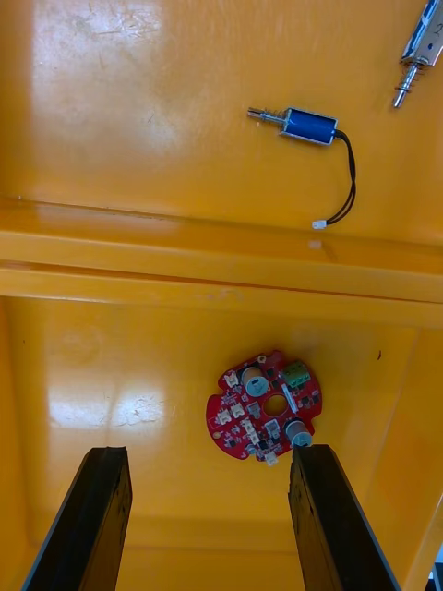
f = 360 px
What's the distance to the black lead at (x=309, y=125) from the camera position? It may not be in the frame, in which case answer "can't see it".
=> about 20.8 cm
